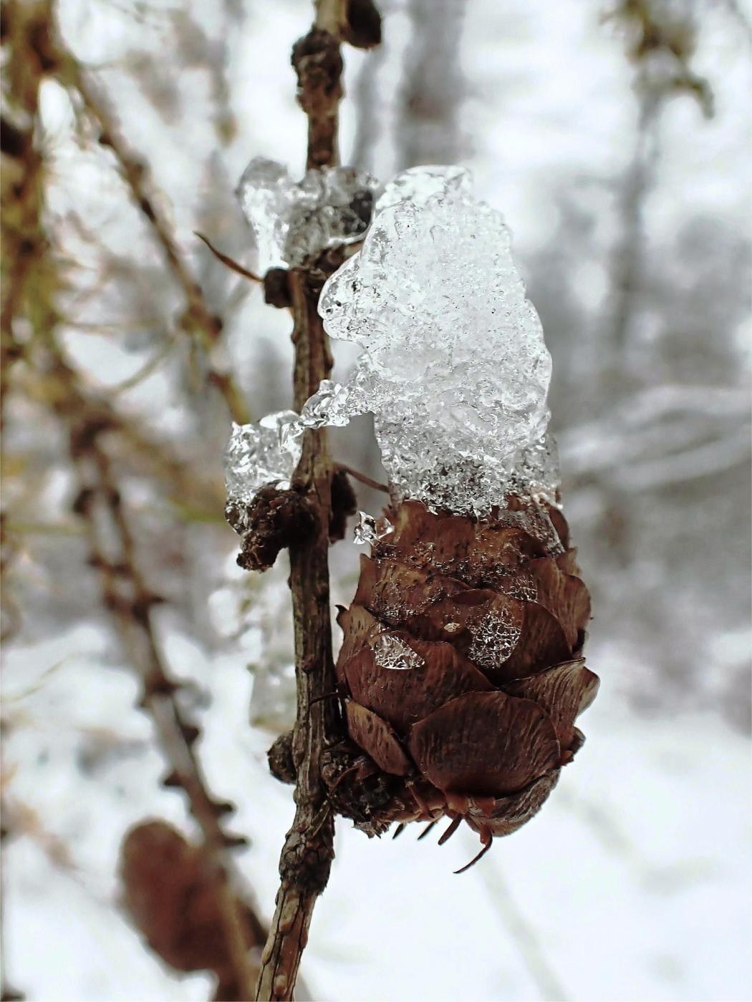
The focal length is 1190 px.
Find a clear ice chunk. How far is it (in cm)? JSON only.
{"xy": [443, 348], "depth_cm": 10.0}
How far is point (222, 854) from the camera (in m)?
0.145
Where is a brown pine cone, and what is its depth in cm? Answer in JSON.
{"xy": [465, 668], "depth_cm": 9.3}
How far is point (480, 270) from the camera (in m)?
0.100
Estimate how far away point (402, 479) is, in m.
0.103
